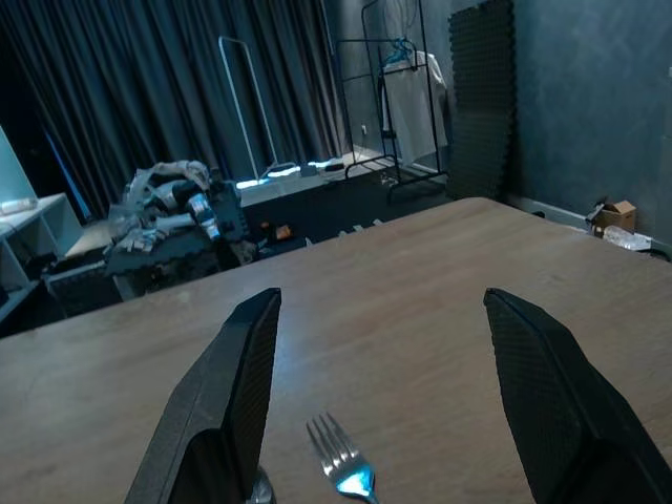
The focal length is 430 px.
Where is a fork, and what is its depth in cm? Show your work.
Position in the image: (347, 467)
Edge pixels: (326, 475), (358, 451)
Apparent size = √((358 − 326)² + (475 − 451)²) = 40 px
True size ≈ 2.3 cm
Depth = focal length × true size ÷ apparent size = 430 × 2.3 ÷ 40 = 24.7 cm
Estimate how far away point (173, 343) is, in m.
0.425
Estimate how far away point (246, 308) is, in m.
0.093
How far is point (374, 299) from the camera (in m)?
0.422
